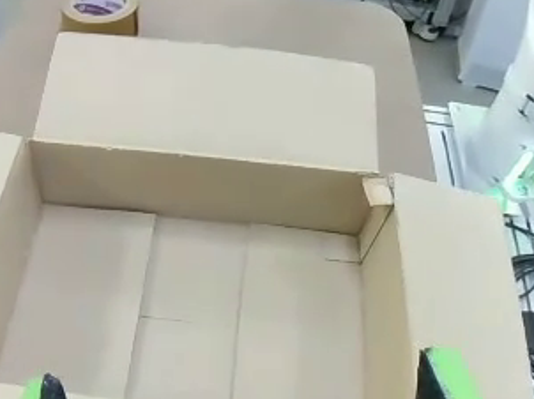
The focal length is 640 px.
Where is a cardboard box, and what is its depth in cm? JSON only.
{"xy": [167, 255], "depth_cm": 65.1}
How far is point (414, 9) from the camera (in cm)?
247.3
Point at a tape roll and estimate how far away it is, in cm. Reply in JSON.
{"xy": [96, 9], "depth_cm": 85.7}
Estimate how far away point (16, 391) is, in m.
0.445
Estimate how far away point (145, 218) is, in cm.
68.0
